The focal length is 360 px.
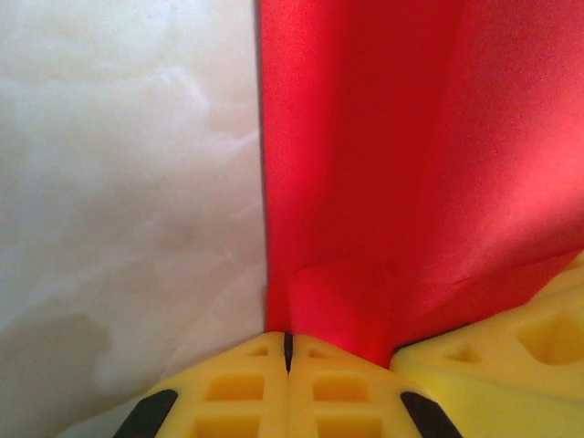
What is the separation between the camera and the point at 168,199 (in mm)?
65

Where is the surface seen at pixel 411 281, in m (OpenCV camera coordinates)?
(0.024, 0.012, 0.070)

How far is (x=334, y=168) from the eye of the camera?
0.253ft

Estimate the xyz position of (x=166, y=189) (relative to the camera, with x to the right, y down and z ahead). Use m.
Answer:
(-0.021, -0.006, 0.064)

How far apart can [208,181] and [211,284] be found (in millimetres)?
22

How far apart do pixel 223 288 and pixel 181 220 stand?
0.019 metres

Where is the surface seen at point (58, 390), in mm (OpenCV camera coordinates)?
(-40, 29, 62)

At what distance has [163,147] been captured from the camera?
61 millimetres

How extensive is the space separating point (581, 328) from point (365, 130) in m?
0.052

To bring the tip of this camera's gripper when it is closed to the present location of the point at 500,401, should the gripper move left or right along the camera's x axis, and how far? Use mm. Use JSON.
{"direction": "right", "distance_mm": 35}

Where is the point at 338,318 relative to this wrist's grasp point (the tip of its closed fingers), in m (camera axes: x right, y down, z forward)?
(0.012, -0.010, -0.005)

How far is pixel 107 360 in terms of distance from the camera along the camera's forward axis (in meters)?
0.066

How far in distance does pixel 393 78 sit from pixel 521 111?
0.022m

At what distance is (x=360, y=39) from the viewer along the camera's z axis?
6.6cm

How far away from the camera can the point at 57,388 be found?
61mm

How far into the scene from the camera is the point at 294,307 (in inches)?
3.44

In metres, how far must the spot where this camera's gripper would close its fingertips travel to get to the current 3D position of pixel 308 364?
0.021

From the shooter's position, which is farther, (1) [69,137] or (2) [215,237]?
(2) [215,237]

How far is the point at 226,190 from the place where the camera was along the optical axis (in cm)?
7.2

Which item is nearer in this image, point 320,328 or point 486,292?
point 486,292

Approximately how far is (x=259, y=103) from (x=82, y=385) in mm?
62

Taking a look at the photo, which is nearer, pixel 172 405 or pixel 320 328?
pixel 172 405

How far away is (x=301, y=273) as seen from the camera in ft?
0.280
